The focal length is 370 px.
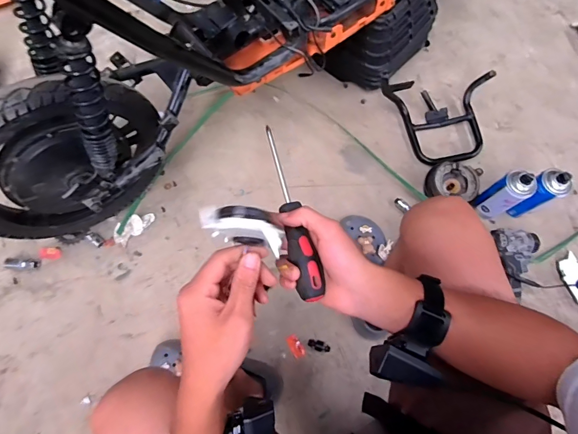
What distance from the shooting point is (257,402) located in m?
0.355

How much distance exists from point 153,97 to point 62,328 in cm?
62.7

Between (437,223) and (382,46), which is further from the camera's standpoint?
(382,46)

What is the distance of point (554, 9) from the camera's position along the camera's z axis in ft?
3.651

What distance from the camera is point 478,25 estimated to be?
1085 millimetres

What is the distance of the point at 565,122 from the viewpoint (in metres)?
0.970

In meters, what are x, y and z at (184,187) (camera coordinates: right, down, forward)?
(-0.258, -0.072, 0.913)

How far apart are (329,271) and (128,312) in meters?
0.646

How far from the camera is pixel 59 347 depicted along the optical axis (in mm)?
818

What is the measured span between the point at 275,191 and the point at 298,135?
16.4 centimetres

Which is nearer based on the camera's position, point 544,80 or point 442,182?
point 442,182

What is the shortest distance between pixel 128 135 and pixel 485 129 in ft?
2.876

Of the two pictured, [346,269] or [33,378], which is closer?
[346,269]

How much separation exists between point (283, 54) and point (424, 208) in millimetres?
449

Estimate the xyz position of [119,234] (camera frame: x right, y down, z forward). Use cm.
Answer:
(-40.1, 4.1, 87.7)

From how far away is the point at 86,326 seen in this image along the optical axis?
0.867 metres

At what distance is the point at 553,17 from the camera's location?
1.102 meters

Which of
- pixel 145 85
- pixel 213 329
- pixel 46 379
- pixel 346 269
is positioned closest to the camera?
pixel 213 329

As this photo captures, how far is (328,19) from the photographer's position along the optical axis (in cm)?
75.0

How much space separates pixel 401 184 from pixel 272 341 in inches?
19.05

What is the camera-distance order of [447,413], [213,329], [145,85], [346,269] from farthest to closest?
[145,85] → [447,413] → [346,269] → [213,329]

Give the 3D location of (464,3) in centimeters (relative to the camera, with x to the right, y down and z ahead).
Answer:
(52.3, -63.5, 109.9)

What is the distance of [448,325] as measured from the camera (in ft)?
1.162
